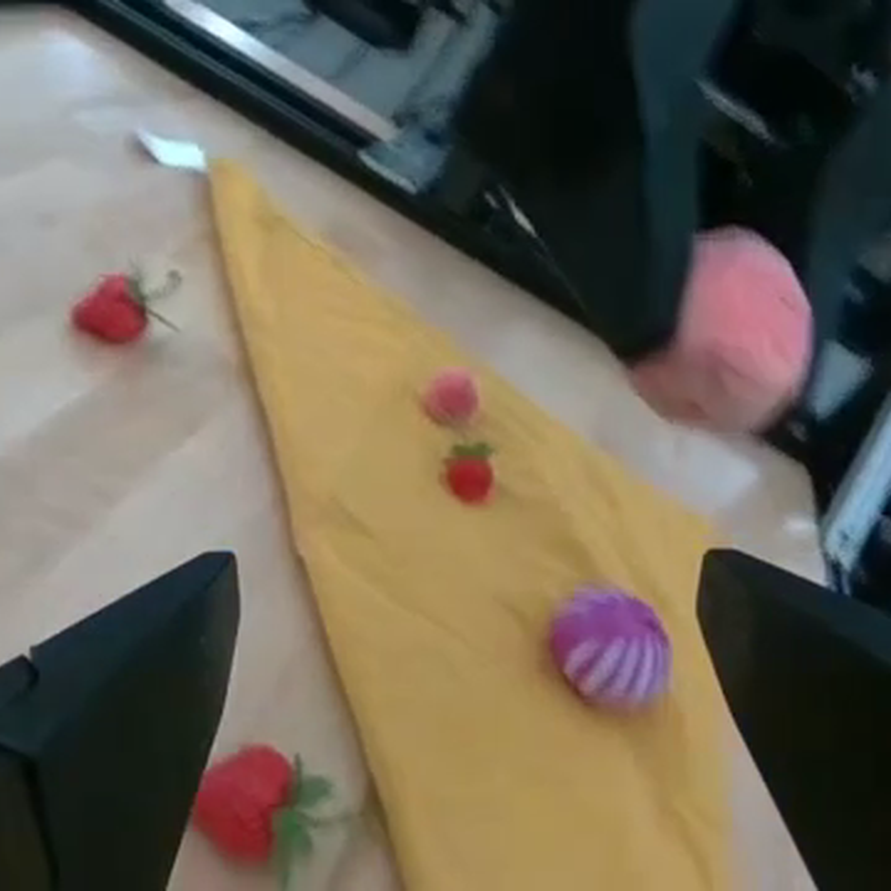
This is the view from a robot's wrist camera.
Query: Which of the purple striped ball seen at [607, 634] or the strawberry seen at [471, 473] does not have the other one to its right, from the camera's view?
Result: the purple striped ball
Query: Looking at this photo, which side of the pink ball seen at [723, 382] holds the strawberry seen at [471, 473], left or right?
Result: left
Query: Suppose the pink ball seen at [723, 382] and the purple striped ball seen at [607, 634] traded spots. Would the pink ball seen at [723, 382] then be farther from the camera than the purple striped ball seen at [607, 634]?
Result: yes
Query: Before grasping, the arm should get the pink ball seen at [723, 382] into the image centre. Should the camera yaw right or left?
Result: right
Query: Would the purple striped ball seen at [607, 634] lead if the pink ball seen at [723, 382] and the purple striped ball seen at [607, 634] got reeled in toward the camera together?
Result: no
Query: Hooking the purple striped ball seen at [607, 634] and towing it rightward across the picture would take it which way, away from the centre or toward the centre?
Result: away from the centre
